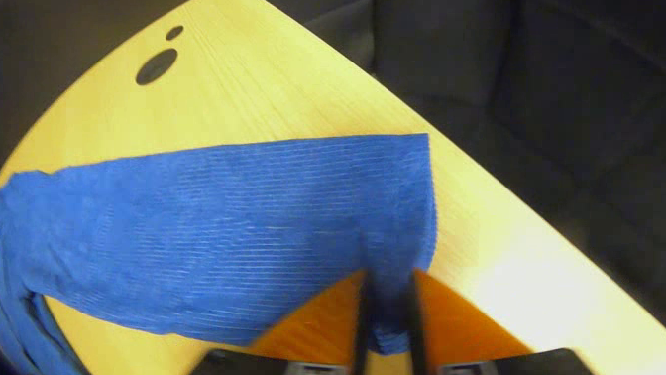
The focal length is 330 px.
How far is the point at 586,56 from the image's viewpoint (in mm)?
358

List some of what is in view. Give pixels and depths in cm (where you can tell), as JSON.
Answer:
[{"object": "desk", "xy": [245, 78], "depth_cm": 23.1}, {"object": "black cloth wall", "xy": [543, 39], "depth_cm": 40.6}, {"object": "jacket", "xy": [8, 307]}]

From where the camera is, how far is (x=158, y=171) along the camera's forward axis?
204 millimetres

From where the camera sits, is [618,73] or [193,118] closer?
[193,118]

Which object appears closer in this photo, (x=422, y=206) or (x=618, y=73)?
(x=422, y=206)

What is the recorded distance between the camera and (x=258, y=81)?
0.225 m

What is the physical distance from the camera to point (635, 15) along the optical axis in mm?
226

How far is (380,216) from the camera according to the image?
156 mm

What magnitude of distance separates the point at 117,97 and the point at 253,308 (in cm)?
28.8

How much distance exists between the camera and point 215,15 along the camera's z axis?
0.307 meters

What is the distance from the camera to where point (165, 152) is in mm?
214

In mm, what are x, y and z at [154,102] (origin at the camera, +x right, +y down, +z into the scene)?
(-168, -81, 249)

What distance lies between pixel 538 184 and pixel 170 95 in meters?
0.771

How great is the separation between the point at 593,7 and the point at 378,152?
46.8cm

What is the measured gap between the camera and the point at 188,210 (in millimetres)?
184

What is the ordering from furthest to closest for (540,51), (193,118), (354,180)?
1. (540,51)
2. (193,118)
3. (354,180)

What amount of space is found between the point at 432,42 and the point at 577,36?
12.60 inches

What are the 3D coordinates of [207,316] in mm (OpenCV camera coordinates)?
(-68, 78, 146)
